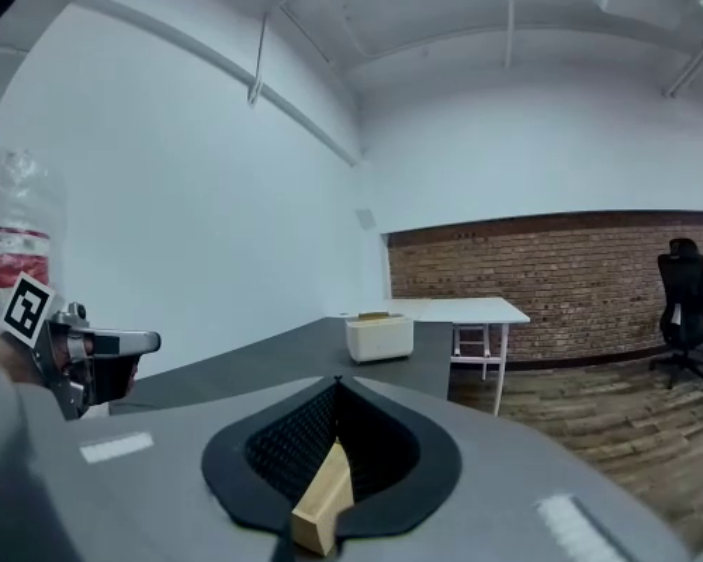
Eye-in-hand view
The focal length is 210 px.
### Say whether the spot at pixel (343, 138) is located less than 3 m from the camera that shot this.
yes

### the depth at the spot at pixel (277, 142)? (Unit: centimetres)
102.1 cm

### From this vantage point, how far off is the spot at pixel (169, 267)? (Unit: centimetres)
56.5 cm

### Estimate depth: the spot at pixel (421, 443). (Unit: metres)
0.057 m

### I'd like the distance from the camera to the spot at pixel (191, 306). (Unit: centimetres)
63.1 cm

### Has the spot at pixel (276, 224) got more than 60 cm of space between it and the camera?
yes

